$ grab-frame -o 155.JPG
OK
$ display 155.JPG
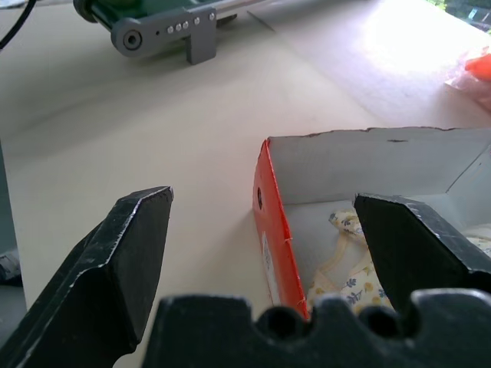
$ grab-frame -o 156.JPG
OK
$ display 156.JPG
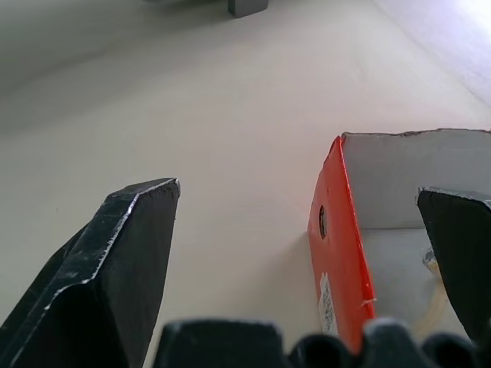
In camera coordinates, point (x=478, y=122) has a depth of 30.5 centimeters.
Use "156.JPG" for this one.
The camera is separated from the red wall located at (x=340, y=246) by 14.6 centimeters.
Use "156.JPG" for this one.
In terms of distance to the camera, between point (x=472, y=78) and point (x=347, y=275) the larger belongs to point (x=472, y=78).
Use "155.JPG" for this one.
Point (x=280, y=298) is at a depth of 16.4 centimeters.
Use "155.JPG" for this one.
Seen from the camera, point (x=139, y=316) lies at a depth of 6.8 centimeters.
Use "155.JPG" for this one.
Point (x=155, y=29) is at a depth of 31.4 centimeters.
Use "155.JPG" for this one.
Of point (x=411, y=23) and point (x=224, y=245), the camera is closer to point (x=224, y=245).
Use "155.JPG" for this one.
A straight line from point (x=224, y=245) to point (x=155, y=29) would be 23.6 centimeters long.
